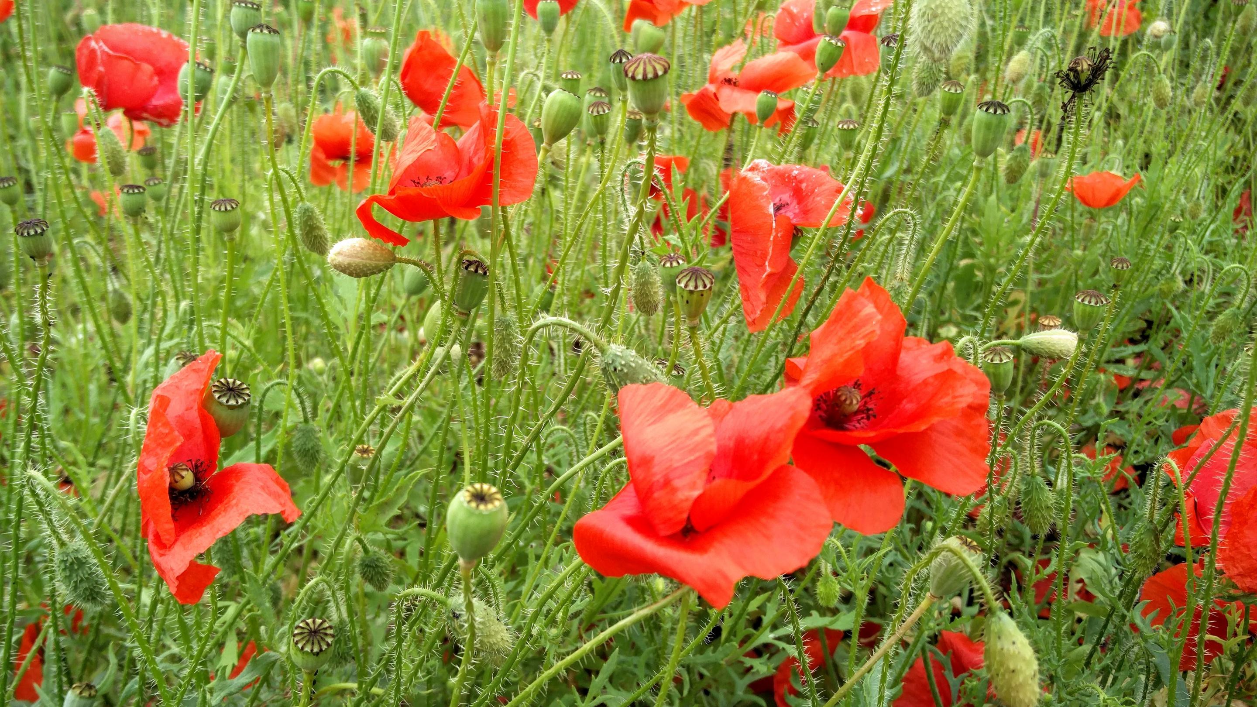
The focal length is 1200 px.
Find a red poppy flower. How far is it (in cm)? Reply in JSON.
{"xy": [708, 493], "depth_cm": 28.6}
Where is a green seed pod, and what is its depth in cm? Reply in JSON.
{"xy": [475, 521], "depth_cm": 28.8}
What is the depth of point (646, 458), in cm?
29.3
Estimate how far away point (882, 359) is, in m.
0.339
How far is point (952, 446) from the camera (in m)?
0.321
